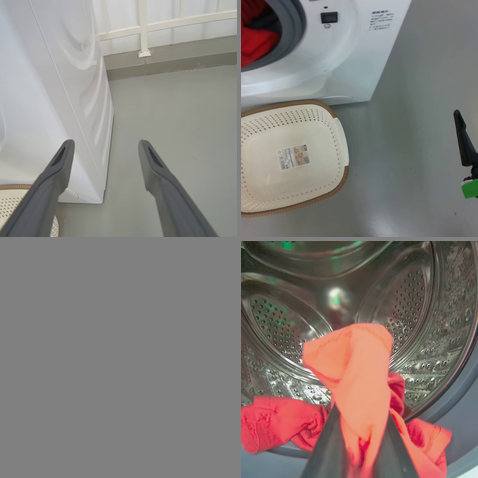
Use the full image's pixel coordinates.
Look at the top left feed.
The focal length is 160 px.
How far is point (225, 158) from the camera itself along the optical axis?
1.661 feet

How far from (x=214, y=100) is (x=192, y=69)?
0.334 meters

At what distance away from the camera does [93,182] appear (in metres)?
0.374

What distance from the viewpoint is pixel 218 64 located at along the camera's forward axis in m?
0.967

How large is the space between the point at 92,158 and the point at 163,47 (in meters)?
1.069

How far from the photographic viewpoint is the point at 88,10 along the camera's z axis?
0.467m

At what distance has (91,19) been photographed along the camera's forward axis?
0.494m

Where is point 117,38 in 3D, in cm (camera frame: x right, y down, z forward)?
(-0.8, -55.4, 118.3)

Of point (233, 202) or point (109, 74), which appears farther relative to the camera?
point (109, 74)

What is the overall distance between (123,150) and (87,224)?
0.914 ft

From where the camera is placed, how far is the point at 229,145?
542 millimetres

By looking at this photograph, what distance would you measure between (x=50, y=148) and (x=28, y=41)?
0.564ft

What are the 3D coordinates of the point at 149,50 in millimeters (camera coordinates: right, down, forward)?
(223, -485, 1223)

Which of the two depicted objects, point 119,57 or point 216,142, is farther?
point 119,57

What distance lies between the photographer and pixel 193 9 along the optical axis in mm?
1041

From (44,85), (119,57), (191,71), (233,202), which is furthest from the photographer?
(119,57)

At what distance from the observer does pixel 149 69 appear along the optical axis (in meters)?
1.038
